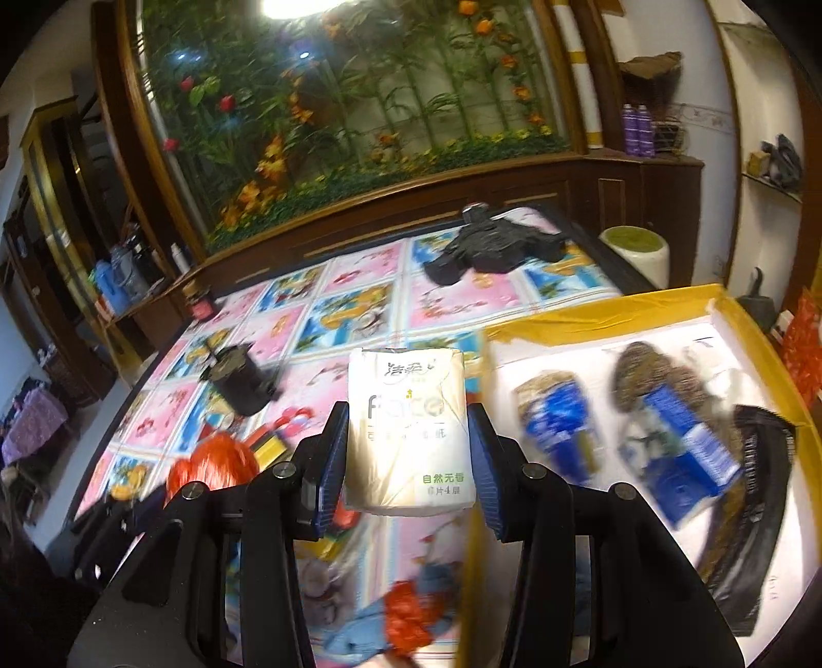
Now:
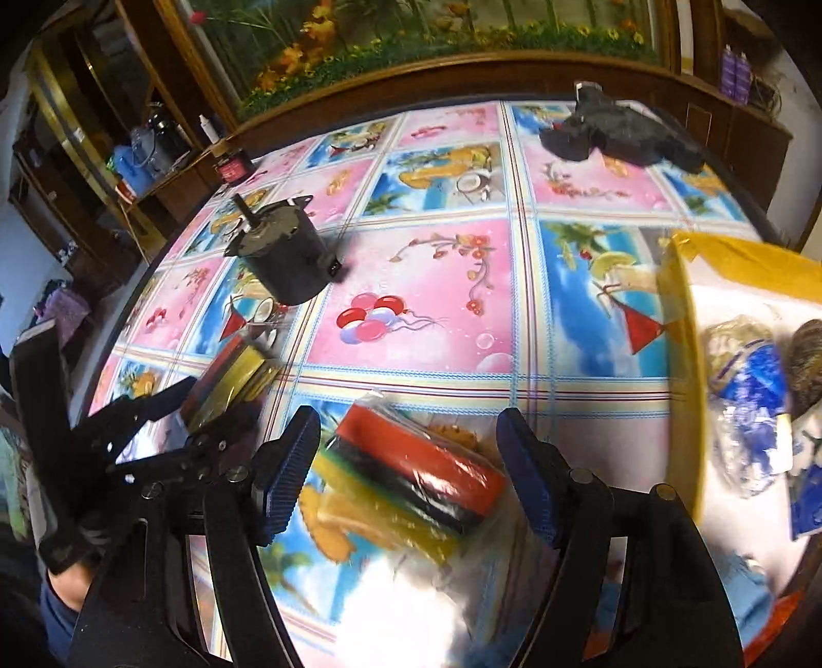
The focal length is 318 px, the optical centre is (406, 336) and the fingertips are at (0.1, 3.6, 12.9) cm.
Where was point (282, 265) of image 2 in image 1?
[237, 389]
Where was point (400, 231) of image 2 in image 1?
[316, 363]
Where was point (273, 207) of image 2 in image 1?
[228, 349]
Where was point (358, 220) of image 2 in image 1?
[290, 356]
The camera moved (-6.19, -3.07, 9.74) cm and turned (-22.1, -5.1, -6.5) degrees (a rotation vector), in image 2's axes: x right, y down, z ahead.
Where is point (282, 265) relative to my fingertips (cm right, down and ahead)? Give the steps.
Same point in image 1: (237, 389)
Lens distortion: too large to triangulate
Depth: about 19.8 cm
Right of the camera: about -8.4 cm
Down from the camera: about -4.7 cm
Offset = (right, down, depth) - fingertips = (-8.4, -4.7, 19.8) - (0.1, 3.6, 12.9) = (-8.5, -8.3, 6.9) cm
Is that point where the fingertips would close? no
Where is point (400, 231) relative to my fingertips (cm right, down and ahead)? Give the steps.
Same point in image 1: (316, 363)
Lens distortion: too large to triangulate
Depth: about 24.1 cm
Right of the camera: about -0.5 cm
Down from the camera: about -8.3 cm
Offset = (right, down, depth) - fingertips = (-0.5, -8.3, 24.1) - (0.1, 3.6, 12.9) = (-0.6, -11.9, 11.2) cm
Is that point where the fingertips would close? no
